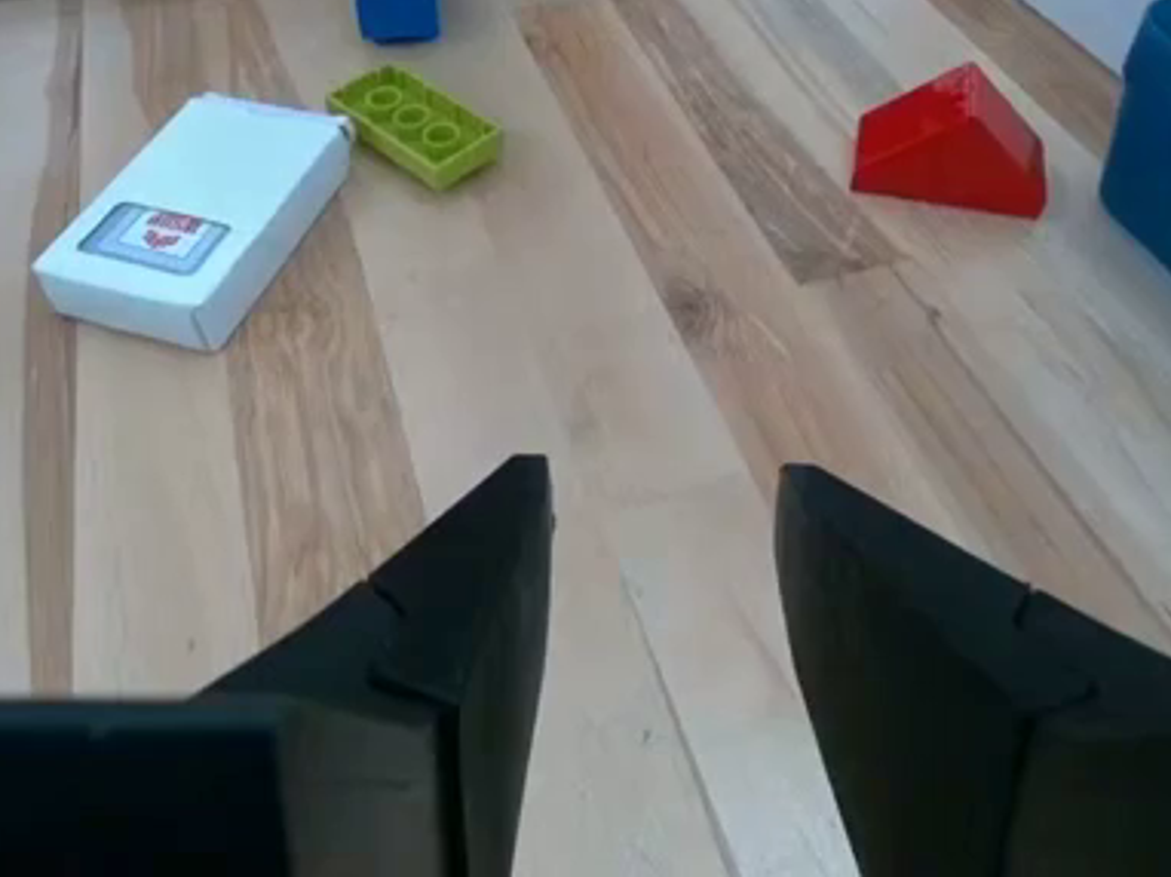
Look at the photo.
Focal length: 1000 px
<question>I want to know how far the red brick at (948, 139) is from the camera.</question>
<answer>12.9 inches</answer>
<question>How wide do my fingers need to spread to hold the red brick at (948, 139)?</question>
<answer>2.4 inches</answer>
